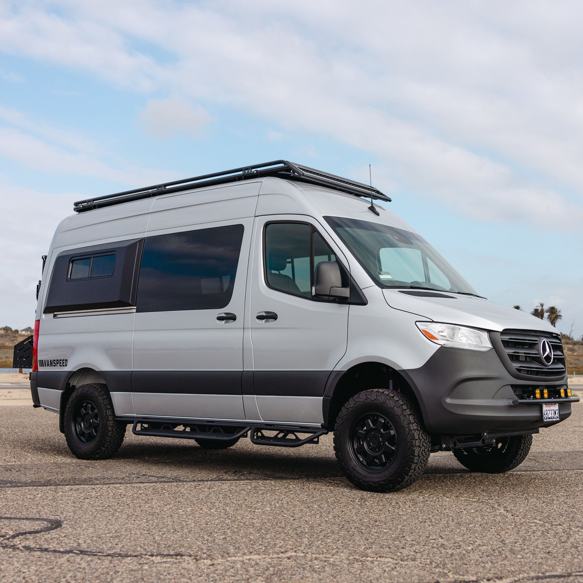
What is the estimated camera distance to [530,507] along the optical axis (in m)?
5.65

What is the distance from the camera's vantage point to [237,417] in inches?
288

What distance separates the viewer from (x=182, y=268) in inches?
314

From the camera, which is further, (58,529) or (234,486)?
(234,486)

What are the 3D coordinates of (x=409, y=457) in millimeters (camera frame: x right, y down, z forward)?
(953, 1347, 5953)

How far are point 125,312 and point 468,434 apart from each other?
4.20m

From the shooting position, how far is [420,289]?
6.70 metres

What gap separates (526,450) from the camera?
7.25 metres

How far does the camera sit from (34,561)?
4.16m

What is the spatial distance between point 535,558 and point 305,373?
2950 millimetres

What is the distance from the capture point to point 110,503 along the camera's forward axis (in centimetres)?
576

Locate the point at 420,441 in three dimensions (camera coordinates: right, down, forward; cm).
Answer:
(105, 122, 598)

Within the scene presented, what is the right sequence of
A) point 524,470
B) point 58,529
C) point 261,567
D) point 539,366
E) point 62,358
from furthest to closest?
point 62,358
point 524,470
point 539,366
point 58,529
point 261,567

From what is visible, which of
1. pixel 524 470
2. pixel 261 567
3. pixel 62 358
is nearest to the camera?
pixel 261 567

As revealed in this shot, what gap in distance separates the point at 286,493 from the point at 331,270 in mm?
1943

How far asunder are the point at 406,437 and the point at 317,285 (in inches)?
59.0

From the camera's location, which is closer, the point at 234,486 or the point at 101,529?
the point at 101,529

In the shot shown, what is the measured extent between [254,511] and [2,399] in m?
16.7

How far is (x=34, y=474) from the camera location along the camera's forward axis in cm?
733

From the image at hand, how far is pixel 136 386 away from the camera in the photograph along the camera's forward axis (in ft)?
26.9

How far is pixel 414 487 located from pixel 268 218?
2918mm

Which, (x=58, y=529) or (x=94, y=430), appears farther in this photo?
(x=94, y=430)

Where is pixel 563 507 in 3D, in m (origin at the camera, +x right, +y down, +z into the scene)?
(2.11, 1.67, 5.70)
